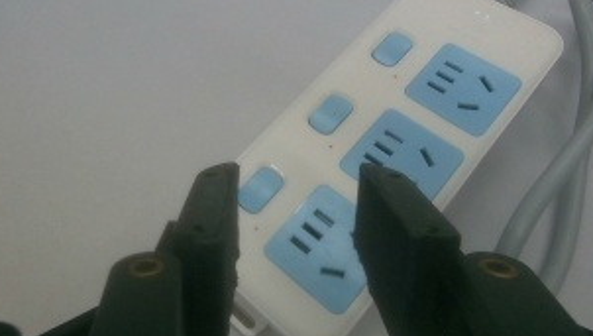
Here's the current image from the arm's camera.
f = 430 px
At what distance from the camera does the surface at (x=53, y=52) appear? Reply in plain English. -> In camera coordinates, the surface at (x=53, y=52) has a depth of 23 cm.
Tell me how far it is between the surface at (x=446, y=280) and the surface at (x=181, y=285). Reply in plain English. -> The real-world distance between the surface at (x=446, y=280) and the surface at (x=181, y=285) is approximately 4 cm.
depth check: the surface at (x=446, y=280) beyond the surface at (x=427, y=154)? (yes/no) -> No
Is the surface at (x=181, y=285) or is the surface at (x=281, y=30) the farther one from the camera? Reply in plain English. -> Comparing how far the surface at (x=181, y=285) and the surface at (x=281, y=30) are from the camera, the farther is the surface at (x=281, y=30).
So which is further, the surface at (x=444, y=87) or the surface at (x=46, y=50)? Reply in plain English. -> Comparing the surface at (x=46, y=50) and the surface at (x=444, y=87), the more distant object is the surface at (x=46, y=50).
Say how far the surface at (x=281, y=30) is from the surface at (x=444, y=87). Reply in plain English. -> The estimated distance from the surface at (x=444, y=87) to the surface at (x=281, y=30) is 10 cm.
